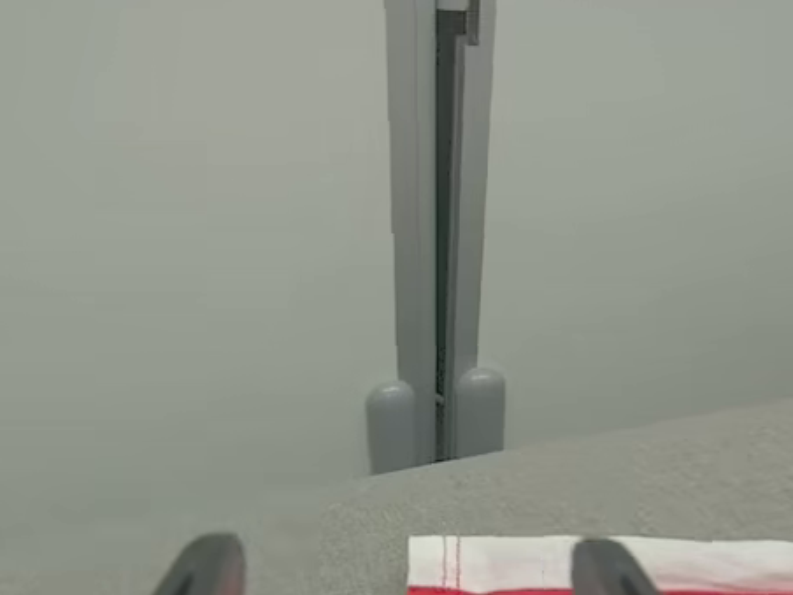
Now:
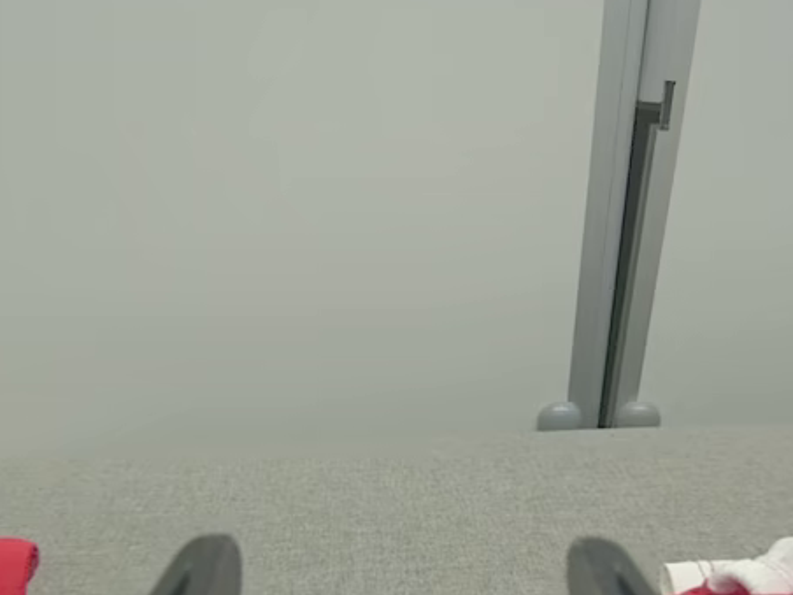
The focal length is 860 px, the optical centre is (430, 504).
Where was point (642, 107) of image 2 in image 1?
[444, 17]
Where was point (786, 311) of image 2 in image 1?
[634, 249]
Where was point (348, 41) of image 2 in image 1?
out of view
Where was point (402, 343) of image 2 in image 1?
[185, 335]
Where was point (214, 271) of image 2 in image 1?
out of view
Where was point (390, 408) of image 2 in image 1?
[183, 413]
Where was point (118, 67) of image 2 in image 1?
out of view
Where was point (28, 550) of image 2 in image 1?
out of view
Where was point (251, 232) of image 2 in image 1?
out of view
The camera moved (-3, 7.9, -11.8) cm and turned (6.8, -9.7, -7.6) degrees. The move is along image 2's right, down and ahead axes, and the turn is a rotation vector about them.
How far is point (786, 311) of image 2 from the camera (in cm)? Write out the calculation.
Same point in image 1: (634, 249)
Lens distortion: small
Corrected for the turn = (634, 249) rotated by (-6.8, 9.7, 7.6) degrees = (815, 385)
Disparity in y = 385 − 311 = 74 px
Pixels from centre = 385 − 504 = -119 px
Depth = (focal length × move down − pixels from centre × move ahead) ÷ disparity = (860 × 7.9 − (-119) × (-11.8)) ÷ 74 = (6794 − 1404.2) ÷ 74 = 5389.8 ÷ 74 = 72.8 cm
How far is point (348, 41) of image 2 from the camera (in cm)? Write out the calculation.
Same point in image 1: out of view, so can't triangulate
Depth ≈ 60.4 cm
